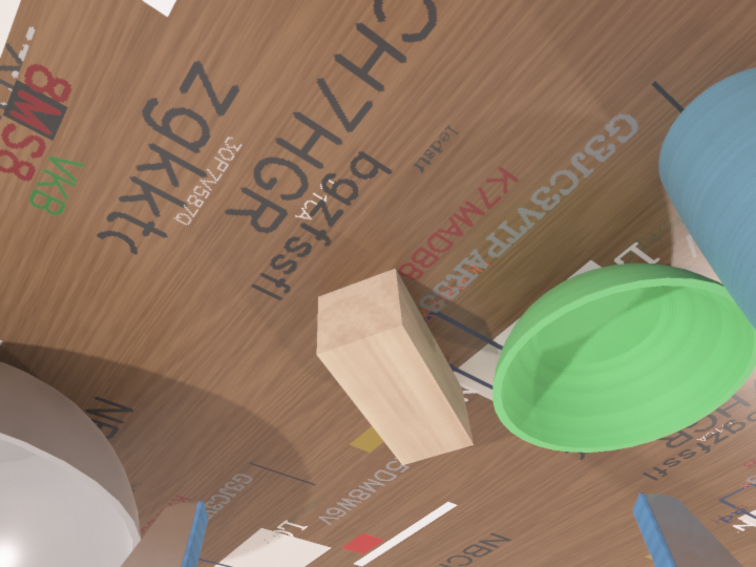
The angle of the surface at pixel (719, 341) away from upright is 27 degrees.
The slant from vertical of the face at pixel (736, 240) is 1 degree.
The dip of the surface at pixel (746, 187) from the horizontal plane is 88 degrees.
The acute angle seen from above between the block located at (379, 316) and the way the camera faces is 20 degrees.
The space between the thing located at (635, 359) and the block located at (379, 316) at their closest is 15 mm.
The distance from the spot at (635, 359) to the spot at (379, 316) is 111 mm.
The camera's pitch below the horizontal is 49 degrees.
